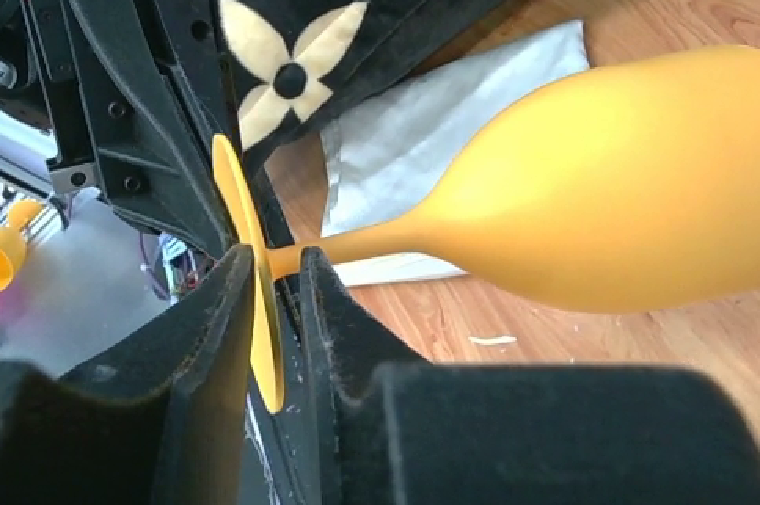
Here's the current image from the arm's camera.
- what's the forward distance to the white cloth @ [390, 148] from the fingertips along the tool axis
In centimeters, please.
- Around 29.1 centimeters.
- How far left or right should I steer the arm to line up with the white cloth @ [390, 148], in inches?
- Right by 3.3 inches.
